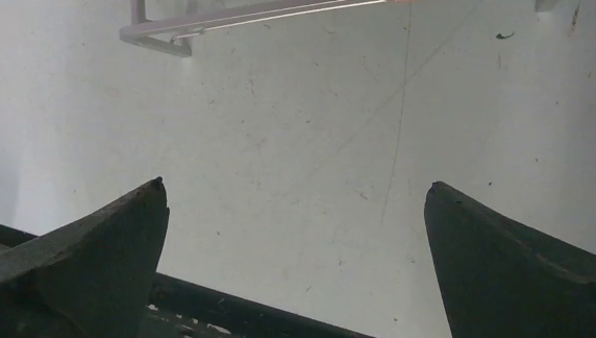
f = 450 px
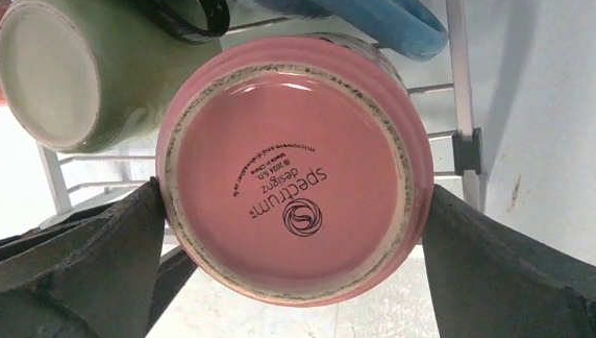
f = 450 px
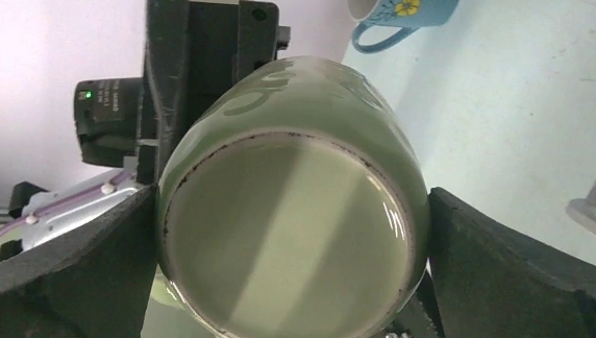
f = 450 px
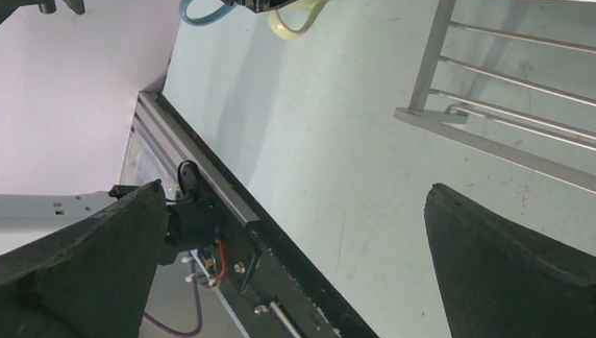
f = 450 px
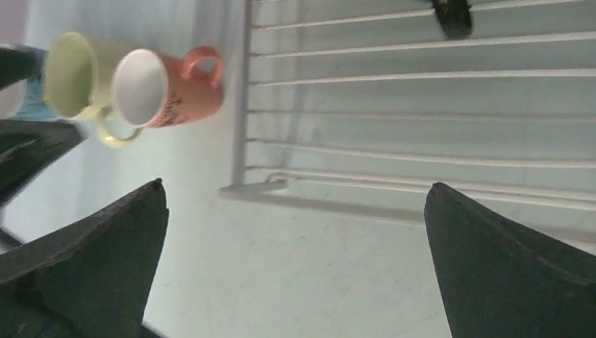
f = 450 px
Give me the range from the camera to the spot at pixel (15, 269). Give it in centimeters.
8.0 cm
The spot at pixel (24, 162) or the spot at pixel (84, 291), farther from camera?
the spot at pixel (24, 162)
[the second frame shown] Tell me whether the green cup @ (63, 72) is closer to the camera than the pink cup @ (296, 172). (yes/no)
no
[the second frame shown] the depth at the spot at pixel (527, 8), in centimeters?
23.5 cm
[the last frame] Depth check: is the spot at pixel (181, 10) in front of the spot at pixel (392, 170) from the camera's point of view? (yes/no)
no
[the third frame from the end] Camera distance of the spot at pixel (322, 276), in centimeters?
12.2 cm
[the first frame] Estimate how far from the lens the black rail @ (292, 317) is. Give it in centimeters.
40.7 cm
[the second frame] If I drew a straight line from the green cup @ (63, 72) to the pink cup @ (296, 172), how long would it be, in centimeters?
14.0 cm
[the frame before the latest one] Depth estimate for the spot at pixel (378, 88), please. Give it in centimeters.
40.7 cm
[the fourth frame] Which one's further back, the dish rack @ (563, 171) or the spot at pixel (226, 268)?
the spot at pixel (226, 268)
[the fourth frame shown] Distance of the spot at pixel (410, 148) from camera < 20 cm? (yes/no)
no
